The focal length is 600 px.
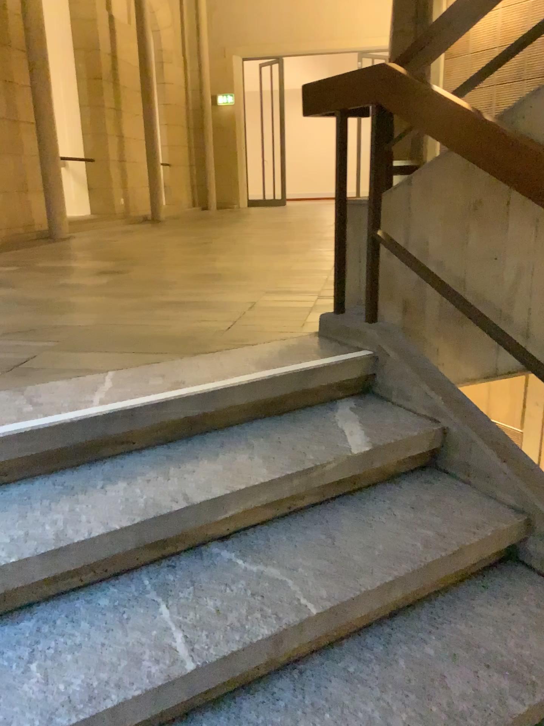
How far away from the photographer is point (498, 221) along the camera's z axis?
6.09 ft

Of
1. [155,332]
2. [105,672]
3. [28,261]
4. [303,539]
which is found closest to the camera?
[105,672]

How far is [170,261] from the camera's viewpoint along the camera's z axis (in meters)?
4.38

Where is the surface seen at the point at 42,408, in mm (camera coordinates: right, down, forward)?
(-625, 146, 1654)

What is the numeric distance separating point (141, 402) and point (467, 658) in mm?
1039

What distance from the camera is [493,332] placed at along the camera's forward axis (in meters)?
1.90

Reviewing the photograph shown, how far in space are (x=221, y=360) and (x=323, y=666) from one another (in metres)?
1.02

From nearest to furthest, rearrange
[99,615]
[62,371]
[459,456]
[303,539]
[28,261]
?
1. [99,615]
2. [303,539]
3. [459,456]
4. [62,371]
5. [28,261]

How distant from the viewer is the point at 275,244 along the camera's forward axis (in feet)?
16.2

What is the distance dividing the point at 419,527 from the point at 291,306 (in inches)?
56.6

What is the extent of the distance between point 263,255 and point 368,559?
10.6 feet

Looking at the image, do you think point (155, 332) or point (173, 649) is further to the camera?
point (155, 332)

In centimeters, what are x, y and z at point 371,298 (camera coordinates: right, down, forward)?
(37, -21, 223)

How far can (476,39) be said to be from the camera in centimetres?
443

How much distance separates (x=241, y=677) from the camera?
1299 millimetres

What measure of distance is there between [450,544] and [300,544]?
1.26 feet

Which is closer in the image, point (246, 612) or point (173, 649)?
point (173, 649)

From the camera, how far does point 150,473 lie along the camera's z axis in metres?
1.61

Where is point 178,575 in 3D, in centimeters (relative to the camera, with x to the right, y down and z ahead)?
(-22, 52, 144)

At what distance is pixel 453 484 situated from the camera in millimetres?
1832

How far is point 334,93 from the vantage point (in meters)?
2.09

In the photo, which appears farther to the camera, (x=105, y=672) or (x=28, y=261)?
(x=28, y=261)

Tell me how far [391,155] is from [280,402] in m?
0.91
